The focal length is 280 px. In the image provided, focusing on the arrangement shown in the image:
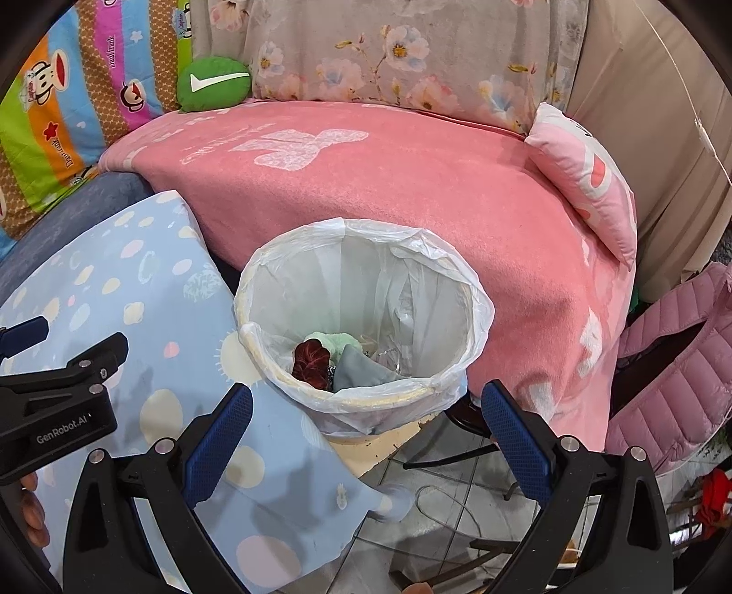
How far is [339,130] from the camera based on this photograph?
0.575 meters

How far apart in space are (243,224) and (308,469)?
432 mm

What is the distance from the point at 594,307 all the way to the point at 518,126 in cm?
70.3

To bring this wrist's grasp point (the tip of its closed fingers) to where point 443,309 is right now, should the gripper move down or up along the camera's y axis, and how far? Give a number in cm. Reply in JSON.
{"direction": "up", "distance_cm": 3.3}

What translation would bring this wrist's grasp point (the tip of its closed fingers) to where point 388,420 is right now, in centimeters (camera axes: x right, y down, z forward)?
(2.0, 8.3, 15.4)

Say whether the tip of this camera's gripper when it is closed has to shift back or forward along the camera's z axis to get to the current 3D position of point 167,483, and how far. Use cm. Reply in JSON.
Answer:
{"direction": "back", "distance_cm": 8.1}

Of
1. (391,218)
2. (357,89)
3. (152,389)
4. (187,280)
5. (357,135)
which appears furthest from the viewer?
(357,89)

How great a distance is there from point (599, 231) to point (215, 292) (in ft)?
2.468

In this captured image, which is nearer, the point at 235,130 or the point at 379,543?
the point at 235,130

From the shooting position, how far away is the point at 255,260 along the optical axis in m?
0.295

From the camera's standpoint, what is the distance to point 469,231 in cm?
33.5

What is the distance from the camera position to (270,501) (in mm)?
164

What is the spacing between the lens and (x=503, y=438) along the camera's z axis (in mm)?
88

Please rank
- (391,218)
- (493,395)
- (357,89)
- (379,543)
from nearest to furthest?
(493,395) < (391,218) < (379,543) < (357,89)

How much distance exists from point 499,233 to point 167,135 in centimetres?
98.4

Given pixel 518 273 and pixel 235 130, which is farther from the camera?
pixel 235 130

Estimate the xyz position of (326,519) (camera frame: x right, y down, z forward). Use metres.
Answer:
(-0.030, 0.153, 0.161)

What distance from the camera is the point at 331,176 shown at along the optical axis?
40.4cm

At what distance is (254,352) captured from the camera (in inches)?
8.97

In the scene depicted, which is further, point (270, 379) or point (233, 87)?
point (233, 87)

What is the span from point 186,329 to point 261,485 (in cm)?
17.5

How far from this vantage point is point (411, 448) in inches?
34.80

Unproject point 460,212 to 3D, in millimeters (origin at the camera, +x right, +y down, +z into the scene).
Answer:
(128, -130, 362)

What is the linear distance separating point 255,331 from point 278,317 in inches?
4.39

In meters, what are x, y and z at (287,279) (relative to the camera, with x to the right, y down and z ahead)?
(-0.104, -0.035, 0.356)

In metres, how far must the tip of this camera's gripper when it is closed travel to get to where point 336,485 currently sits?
0.112

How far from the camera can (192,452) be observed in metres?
0.063
